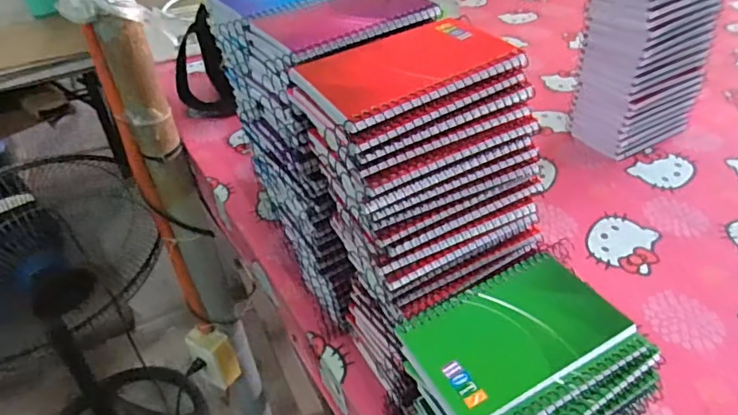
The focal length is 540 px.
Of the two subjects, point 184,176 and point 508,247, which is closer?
point 508,247

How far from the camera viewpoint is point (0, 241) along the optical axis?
0.89 metres

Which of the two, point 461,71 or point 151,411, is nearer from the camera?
point 461,71

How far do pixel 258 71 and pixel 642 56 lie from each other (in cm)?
45.0

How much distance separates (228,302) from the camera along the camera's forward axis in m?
1.06

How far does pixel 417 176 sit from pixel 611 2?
438 millimetres

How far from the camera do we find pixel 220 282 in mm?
1016

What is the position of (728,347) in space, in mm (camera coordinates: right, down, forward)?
(321, 125, 487)

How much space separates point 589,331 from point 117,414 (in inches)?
51.11

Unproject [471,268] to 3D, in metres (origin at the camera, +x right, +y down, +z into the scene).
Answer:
(0.077, 0.045, 0.407)

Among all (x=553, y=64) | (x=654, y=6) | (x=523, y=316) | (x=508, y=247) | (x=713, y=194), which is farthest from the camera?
(x=553, y=64)

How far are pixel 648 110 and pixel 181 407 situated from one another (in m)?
1.26

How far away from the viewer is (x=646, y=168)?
0.69 m

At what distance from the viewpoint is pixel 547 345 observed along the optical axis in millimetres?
340

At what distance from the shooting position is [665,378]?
467mm

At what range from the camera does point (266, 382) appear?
1375mm

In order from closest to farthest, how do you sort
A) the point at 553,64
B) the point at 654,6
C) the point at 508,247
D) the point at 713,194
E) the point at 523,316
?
the point at 523,316 < the point at 508,247 < the point at 654,6 < the point at 713,194 < the point at 553,64

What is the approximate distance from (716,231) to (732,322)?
0.13 m

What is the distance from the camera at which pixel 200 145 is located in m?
0.82

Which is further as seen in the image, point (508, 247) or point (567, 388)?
point (508, 247)

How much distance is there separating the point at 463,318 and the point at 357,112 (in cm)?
15.5

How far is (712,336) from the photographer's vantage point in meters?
0.50

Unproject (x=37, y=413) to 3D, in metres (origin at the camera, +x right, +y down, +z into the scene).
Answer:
(-0.896, 0.555, 1.486)
